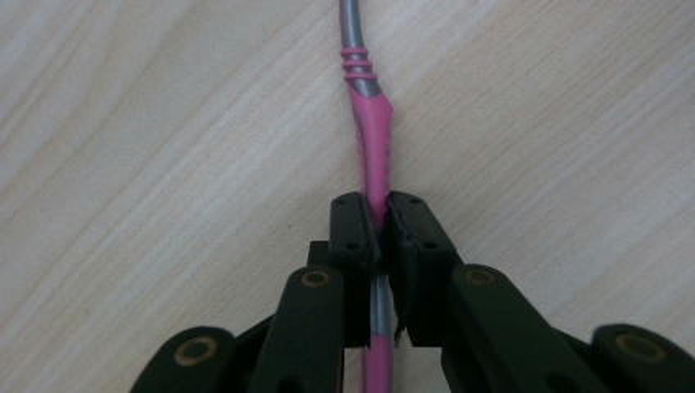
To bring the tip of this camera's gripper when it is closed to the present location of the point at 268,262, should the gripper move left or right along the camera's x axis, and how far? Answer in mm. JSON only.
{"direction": "left", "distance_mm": 35}

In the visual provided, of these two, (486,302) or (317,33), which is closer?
(486,302)

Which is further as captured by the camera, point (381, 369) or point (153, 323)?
point (153, 323)

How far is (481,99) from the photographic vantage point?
0.107 metres

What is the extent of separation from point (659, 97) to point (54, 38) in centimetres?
18.6

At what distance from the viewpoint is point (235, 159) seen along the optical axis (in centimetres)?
11.2

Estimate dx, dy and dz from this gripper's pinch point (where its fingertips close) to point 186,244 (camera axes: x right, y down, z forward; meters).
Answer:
(-0.062, 0.008, 0.002)

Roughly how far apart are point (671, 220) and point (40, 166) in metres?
0.201

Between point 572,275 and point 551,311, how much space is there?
13 mm

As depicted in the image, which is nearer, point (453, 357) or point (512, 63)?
point (453, 357)

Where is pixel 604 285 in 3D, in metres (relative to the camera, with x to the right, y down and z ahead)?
(0.081, 0.028, 0.111)

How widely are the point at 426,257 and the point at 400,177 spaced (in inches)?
1.53

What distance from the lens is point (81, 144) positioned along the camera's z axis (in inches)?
4.50

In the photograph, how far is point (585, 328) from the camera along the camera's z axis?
11.3 cm

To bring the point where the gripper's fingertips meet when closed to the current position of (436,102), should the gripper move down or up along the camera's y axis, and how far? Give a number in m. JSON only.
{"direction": "up", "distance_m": 0.036}

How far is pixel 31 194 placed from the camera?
0.117m

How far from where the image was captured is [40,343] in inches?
4.83

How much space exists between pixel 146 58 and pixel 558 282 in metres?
0.147

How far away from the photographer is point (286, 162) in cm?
11.2

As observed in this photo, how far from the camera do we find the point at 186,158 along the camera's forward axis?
113 mm

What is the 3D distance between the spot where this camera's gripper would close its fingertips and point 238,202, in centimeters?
4.5

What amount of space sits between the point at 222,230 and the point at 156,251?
24 mm

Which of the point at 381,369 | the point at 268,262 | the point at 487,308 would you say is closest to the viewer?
the point at 487,308

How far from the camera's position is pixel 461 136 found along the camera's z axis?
0.108 m

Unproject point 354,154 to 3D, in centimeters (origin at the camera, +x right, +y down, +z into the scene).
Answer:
(0.2, -1.3, 10.9)

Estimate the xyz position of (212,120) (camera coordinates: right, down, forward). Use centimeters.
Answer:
(-4.2, -2.4, 11.1)

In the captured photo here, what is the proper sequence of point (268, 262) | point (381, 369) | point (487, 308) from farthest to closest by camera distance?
point (268, 262)
point (381, 369)
point (487, 308)
